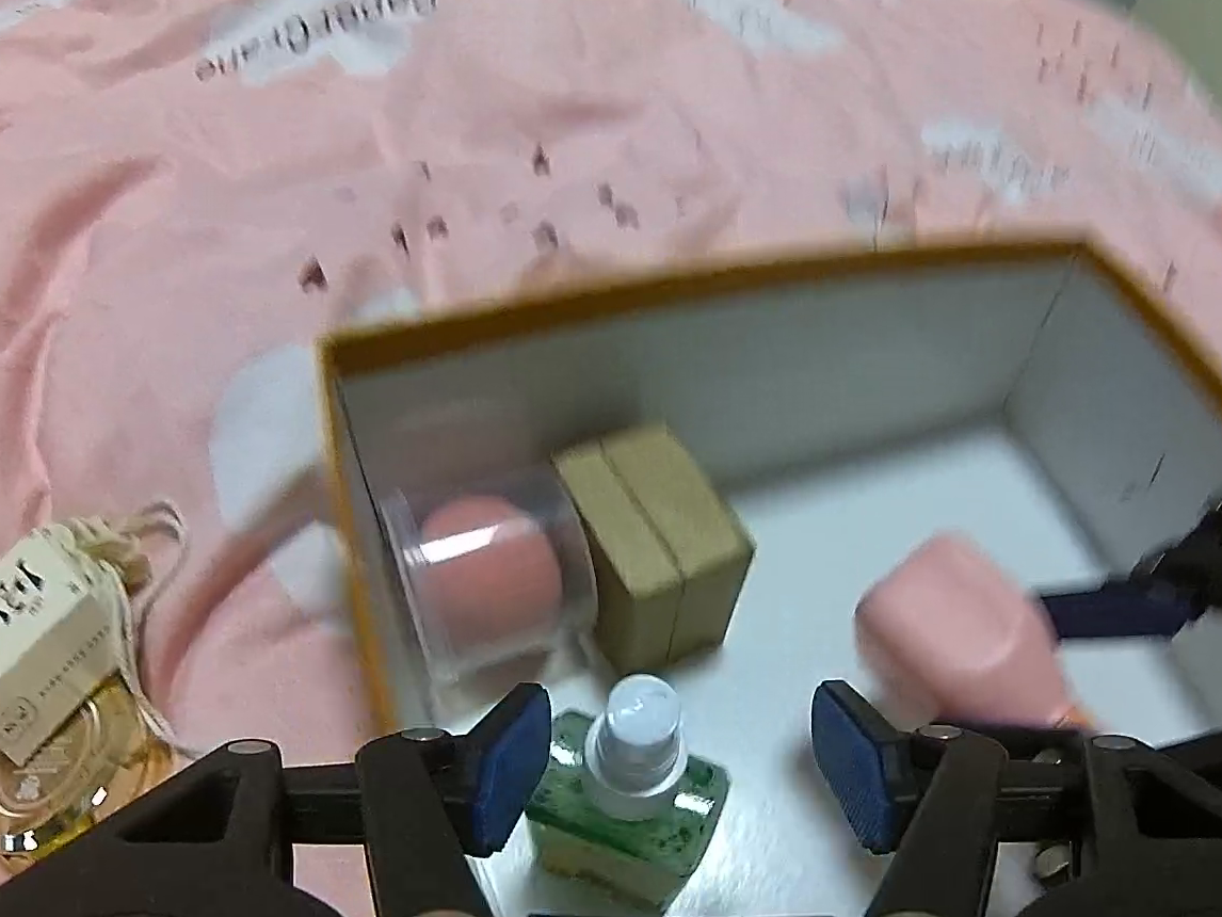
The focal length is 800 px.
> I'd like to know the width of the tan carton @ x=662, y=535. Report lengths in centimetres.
4.7
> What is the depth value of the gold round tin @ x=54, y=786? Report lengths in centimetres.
16.7
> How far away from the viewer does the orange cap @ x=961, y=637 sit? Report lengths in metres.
0.194
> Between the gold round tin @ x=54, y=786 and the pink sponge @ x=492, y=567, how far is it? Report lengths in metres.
0.157
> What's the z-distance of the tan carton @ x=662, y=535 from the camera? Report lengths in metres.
0.241
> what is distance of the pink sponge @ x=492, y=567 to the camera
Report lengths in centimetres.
24.0
